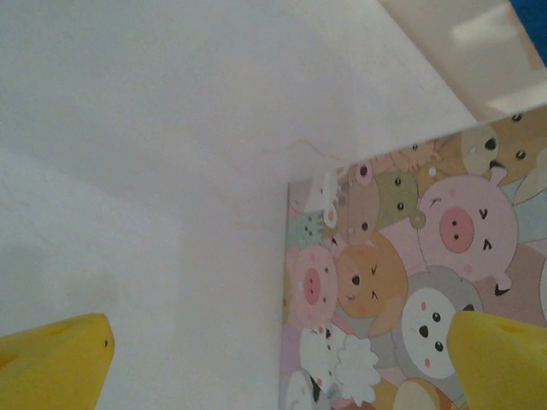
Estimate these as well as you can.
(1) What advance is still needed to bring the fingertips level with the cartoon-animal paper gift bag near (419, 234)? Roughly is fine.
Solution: 11 cm
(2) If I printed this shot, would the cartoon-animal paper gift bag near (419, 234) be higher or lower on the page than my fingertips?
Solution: higher
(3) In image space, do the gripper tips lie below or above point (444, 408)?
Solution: above
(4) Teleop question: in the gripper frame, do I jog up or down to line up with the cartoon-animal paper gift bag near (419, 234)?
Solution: down
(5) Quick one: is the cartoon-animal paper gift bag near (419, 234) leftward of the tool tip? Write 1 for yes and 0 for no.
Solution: 0
